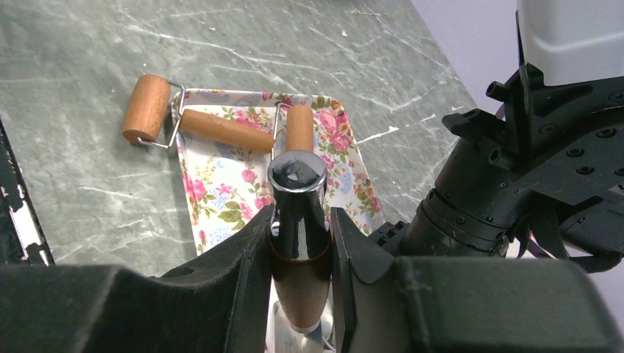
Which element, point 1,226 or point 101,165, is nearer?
point 1,226

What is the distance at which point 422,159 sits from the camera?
19.30 inches

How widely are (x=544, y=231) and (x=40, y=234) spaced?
1.130ft

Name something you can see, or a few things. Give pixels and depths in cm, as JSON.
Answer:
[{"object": "dark brown handle", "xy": [297, 213], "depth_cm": 10.5}, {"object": "wooden rolling pin", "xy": [224, 130], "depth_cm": 30.5}]

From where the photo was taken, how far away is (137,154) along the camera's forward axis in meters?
0.283

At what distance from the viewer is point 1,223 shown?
220mm

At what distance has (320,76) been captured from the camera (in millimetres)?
447

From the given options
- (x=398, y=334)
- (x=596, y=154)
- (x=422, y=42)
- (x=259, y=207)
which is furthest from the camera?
(x=422, y=42)

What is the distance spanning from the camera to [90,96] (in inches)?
11.13

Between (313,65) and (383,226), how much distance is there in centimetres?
26.8

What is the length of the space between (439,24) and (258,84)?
1.576 feet

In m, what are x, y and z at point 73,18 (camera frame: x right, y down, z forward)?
(-0.234, -0.151, 0.303)

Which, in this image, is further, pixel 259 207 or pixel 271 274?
pixel 259 207

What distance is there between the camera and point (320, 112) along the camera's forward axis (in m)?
0.414

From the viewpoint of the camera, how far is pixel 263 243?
10.9cm

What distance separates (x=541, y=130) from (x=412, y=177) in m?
0.324

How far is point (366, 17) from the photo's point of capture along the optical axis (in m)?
0.572

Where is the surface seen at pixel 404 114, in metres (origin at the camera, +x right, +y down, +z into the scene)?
(0.139, -0.098, 0.513)
